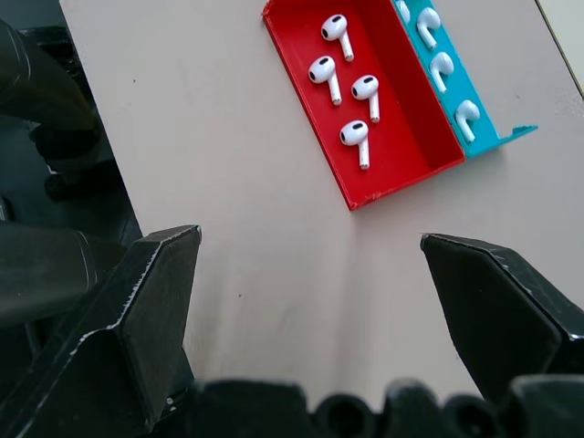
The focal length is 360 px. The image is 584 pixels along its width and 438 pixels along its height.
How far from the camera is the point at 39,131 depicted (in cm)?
53.9

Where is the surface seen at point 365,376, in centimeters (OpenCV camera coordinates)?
(4.4, 9.2, 20.4)

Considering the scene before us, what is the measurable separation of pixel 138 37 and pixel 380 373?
242mm

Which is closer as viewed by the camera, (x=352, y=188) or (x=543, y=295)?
(x=543, y=295)

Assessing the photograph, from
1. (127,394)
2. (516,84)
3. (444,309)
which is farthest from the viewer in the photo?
(516,84)

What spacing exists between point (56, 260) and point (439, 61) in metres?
0.369

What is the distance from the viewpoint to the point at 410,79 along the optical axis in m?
0.239

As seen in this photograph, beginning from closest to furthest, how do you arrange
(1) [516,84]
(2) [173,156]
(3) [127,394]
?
(3) [127,394] → (2) [173,156] → (1) [516,84]

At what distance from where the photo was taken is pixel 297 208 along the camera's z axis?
21.6 centimetres

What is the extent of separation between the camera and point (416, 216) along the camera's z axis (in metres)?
0.239

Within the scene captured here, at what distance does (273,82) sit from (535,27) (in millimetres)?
261

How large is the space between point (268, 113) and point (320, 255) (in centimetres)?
9.3

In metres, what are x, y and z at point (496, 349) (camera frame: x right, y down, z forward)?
(0.043, 0.028, 0.074)

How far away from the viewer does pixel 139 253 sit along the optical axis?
2.80 inches

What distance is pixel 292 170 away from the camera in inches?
8.72

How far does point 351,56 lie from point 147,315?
0.231 m

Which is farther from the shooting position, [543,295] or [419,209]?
[419,209]

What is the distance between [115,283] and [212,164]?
15.0 cm

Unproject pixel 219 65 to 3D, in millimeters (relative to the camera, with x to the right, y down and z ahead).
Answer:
(-43, -92, 223)

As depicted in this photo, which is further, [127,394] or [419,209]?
[419,209]

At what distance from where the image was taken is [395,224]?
0.766ft

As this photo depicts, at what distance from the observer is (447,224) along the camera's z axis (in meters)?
0.244

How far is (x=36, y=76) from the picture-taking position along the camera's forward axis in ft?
1.384
